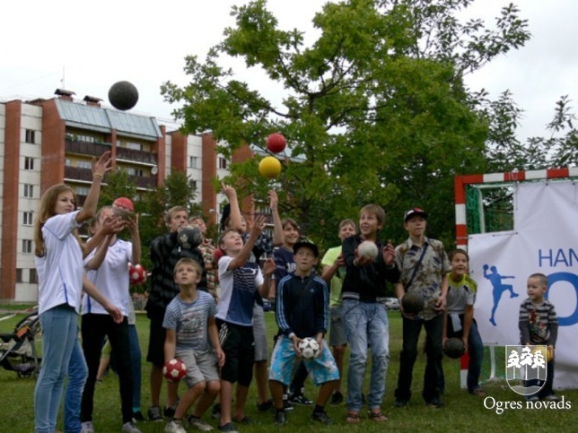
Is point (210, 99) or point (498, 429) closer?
point (498, 429)

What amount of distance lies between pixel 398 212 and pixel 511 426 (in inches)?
339

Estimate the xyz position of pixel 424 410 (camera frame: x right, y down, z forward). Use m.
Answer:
(1.44, 2.05, 7.88)

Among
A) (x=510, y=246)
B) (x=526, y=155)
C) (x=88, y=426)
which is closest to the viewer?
(x=88, y=426)

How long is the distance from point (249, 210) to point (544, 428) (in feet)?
37.6

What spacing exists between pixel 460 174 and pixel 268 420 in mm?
8350

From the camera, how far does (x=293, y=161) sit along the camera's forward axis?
15086 mm

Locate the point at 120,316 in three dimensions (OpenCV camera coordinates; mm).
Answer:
(-1535, 917, 6783)

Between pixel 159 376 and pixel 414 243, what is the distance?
3.16 m

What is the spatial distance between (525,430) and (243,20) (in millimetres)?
11228

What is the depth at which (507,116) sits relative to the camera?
1514cm

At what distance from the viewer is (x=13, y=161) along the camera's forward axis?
2619 inches

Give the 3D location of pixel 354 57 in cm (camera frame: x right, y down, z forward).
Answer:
(133, -321, 1502)

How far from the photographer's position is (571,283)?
9293 millimetres

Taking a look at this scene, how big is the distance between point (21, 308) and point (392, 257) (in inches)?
2293

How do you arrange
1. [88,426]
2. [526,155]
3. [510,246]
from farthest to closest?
[526,155] → [510,246] → [88,426]

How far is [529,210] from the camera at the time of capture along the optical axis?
32.0 ft

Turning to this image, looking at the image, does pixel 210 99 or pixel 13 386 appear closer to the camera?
pixel 13 386

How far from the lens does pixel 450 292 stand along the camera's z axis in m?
9.39

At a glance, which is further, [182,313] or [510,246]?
[510,246]

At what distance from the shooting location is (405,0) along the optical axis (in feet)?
53.0

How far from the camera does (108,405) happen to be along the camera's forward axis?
8.45m

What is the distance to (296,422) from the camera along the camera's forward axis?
728 cm
